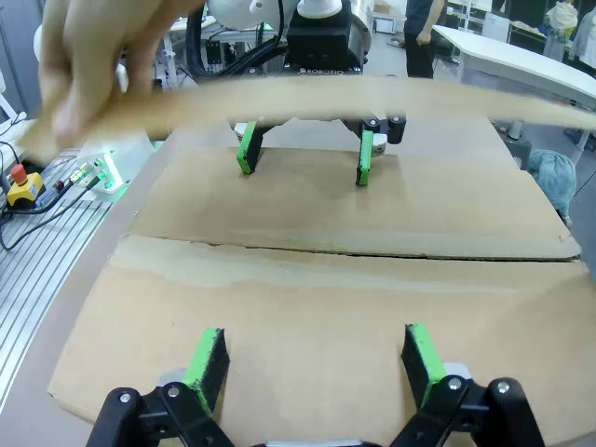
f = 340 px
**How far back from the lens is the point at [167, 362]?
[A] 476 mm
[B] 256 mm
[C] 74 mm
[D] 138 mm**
D

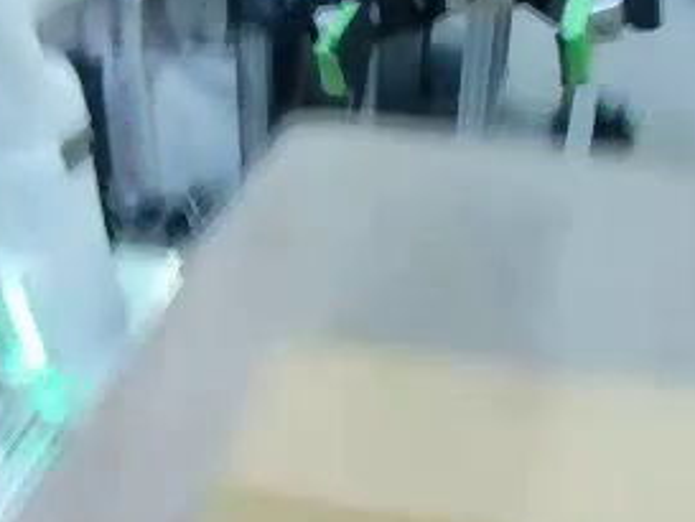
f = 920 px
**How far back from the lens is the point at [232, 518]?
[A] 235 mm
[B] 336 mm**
B

